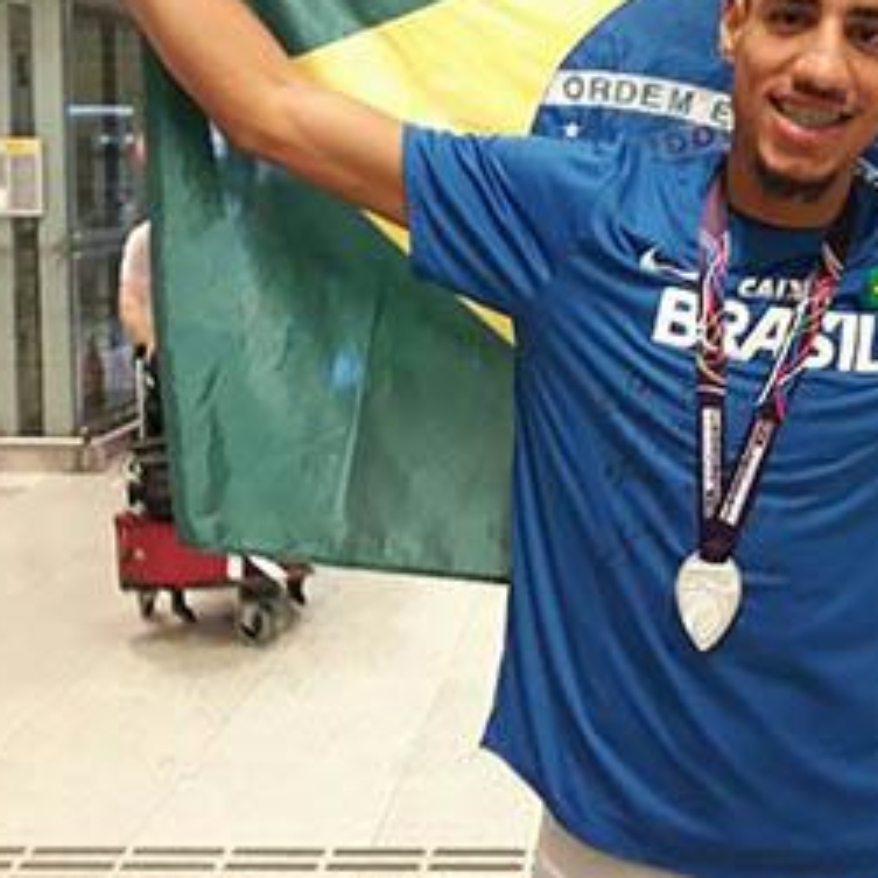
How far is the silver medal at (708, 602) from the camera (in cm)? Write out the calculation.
Endpoints: (696, 553), (697, 650)
Physical size ≈ 9.0 cm
Size in pixels = √((697 - 696)² + (650 - 553)²) = 97 px
Focal length ≈ 1510 px
Depth = focal length · physical size / size in pixels = 1510 · 9.0 / 97 = 140.1 cm
